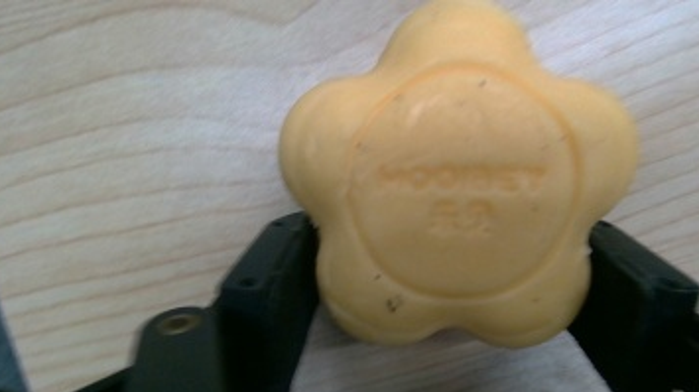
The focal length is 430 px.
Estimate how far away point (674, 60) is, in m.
0.099
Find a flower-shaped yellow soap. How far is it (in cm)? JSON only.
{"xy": [459, 156], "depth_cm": 6.1}
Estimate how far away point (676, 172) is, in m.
0.102
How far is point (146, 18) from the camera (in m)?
0.103
